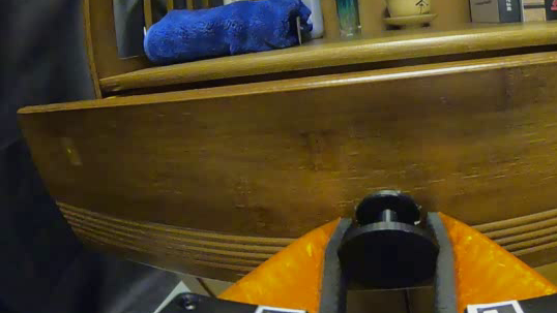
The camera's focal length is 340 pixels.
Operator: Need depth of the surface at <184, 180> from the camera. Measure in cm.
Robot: 19.1
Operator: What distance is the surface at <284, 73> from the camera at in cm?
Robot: 25.1
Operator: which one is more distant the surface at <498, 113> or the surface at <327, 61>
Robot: surface at <327, 61>
